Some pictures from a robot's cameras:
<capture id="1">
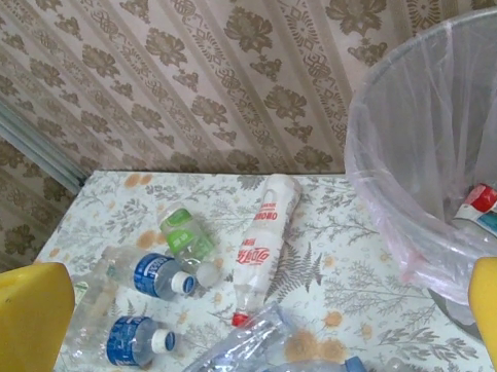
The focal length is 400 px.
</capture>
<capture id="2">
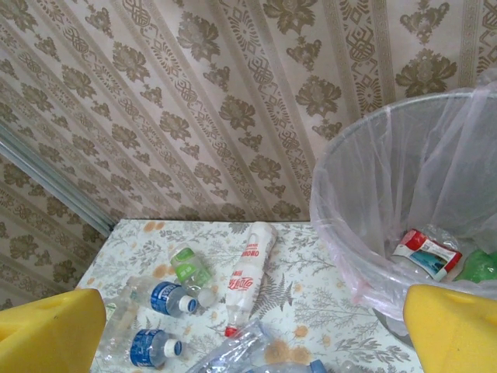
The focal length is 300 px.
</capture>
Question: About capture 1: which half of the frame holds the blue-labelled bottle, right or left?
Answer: left

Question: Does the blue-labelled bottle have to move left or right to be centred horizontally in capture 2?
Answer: right

